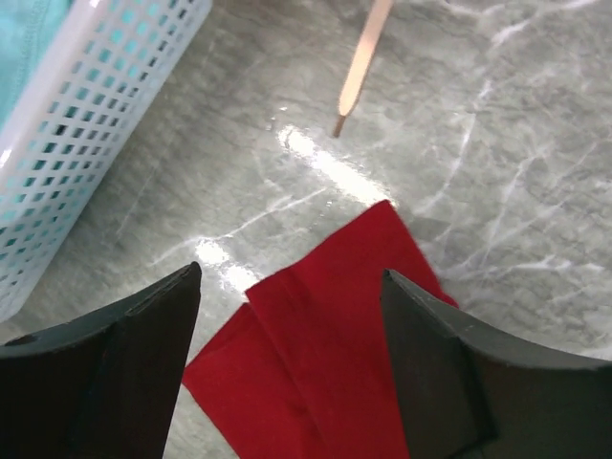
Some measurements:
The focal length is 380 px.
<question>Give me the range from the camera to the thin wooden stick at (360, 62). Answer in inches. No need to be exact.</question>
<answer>9 inches</answer>
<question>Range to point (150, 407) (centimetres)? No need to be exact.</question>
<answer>10 centimetres</answer>
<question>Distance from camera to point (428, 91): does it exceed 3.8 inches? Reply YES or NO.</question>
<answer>YES</answer>
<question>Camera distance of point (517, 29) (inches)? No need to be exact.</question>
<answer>8 inches</answer>
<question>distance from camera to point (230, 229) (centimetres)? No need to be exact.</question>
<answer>24 centimetres</answer>
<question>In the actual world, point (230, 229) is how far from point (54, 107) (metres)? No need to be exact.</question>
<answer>0.12 metres</answer>
